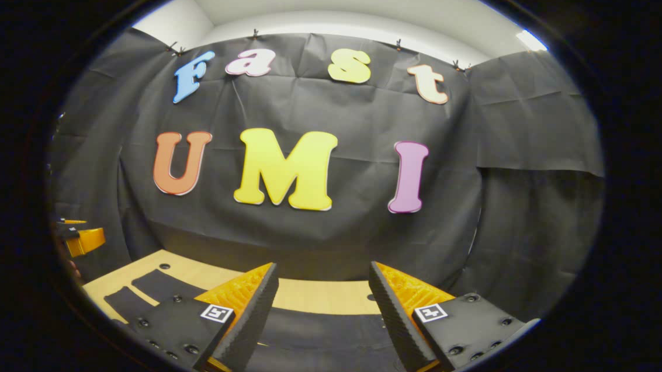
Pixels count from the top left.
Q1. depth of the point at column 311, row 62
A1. 80 centimetres.

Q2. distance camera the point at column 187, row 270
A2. I'd say 55 centimetres.

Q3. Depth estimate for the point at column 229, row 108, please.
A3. It's 69 centimetres away.

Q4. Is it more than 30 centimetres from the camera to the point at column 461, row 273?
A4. Yes.

